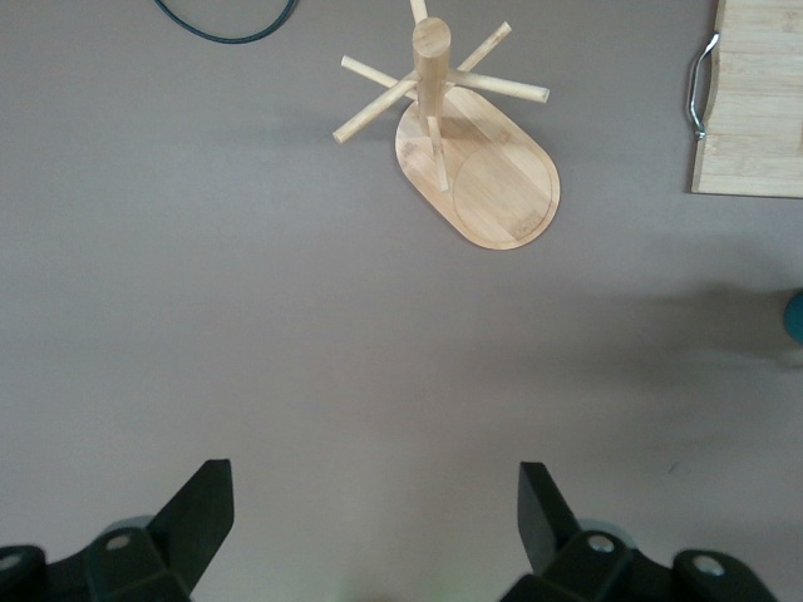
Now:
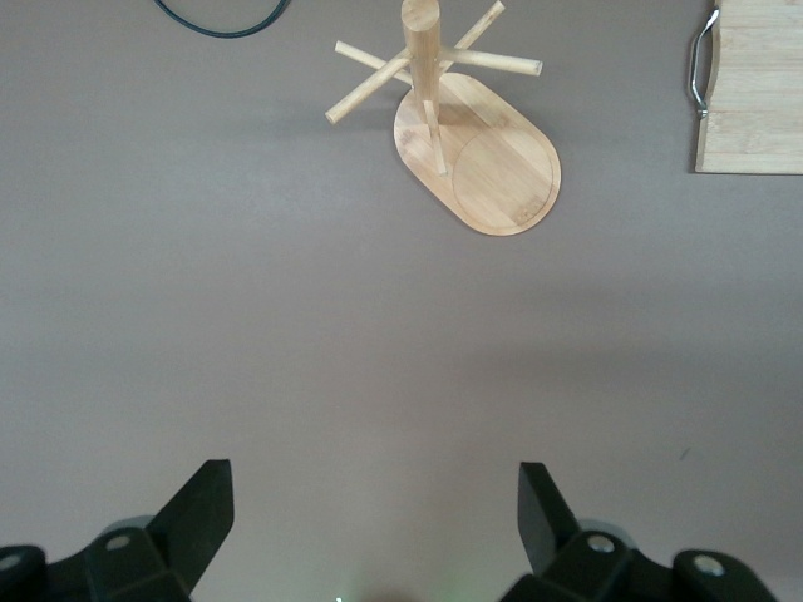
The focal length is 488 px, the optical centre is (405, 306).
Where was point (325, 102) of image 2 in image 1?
[328, 112]
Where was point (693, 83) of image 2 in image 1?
[691, 105]
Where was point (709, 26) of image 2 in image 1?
[708, 50]
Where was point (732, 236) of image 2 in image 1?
[725, 256]
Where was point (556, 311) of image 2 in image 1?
[551, 325]
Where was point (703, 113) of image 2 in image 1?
[700, 135]
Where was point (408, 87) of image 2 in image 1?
[411, 101]
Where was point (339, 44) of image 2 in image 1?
[345, 59]
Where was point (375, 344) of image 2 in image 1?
[371, 353]
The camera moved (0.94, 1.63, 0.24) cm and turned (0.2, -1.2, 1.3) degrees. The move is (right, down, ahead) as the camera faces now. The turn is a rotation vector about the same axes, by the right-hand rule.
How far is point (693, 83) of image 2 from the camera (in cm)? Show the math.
Match in image 1: (691, 105)
Lens distortion: small
With the camera's turn undone = (691, 105) rotated by (-0.2, 1.2, -1.3) degrees = (700, 98)
Shift in y = 98 - 83 = 15 px
Pixels from centre = 98 - 306 = -208 px
Depth = (focal length · move down - pixels from centre · move ahead) / shift = (488 · 1.63 - (-208) · 0.24) / 15 = (795.44 - (-49.92)) / 15 = 845.36 / 15 = 56.4 cm
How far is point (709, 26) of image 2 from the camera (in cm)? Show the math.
Match in image 1: (708, 50)
Lens distortion: small
With the camera's turn undone = (708, 50) rotated by (-0.2, 1.2, -1.3) degrees = (716, 42)
Shift in y = 42 - 26 = 16 px
Pixels from centre = 42 - 306 = -264 px
Depth = (focal length · move down - pixels from centre · move ahead) / shift = (488 · 1.63 - (-264) · 0.24) / 16 = (795.44 - (-63.36)) / 16 = 858.8 / 16 = 53.7 cm
